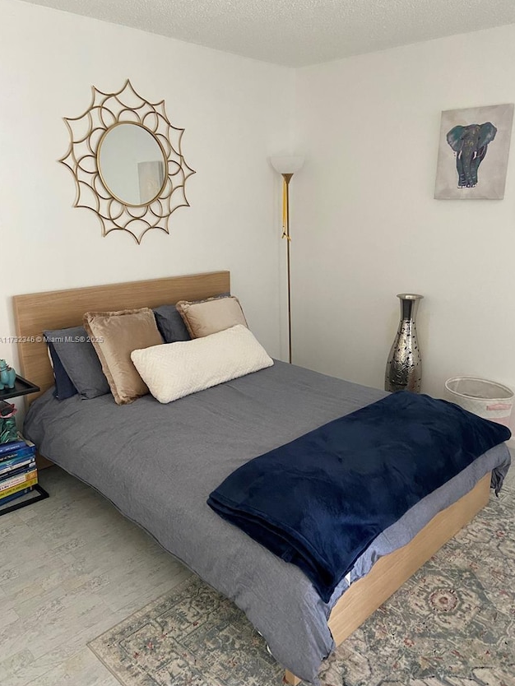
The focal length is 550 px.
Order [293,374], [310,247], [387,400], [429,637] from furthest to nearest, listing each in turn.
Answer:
[310,247] > [293,374] > [387,400] > [429,637]

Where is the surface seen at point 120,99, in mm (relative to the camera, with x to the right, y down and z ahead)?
(-796, -1418, 3212)

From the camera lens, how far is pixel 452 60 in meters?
3.31

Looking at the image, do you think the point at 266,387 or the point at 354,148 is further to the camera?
the point at 354,148

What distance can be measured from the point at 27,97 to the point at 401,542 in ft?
9.04

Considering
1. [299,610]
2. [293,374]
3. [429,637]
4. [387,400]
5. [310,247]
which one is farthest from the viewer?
[310,247]

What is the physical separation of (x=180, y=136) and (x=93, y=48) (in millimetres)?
715

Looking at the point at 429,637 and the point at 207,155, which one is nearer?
the point at 429,637

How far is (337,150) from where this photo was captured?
4007 mm

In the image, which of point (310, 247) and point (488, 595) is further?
point (310, 247)

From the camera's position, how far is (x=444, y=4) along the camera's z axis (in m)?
2.76

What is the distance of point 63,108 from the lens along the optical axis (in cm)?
299

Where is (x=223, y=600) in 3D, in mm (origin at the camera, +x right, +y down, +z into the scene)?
(-136, 1022, 2207)

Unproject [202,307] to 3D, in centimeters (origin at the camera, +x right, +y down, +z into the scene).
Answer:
(-34, -22, 346)

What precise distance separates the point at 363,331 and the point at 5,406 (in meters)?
2.47

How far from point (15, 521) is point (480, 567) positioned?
2179mm

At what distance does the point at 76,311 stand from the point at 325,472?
6.05 feet

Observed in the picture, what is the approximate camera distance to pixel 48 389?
3.14 meters

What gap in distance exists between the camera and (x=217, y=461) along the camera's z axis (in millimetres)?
2292

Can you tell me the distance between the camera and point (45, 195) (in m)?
3.00

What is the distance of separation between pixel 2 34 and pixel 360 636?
312cm

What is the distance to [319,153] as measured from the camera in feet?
13.5

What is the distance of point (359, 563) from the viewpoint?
188 centimetres
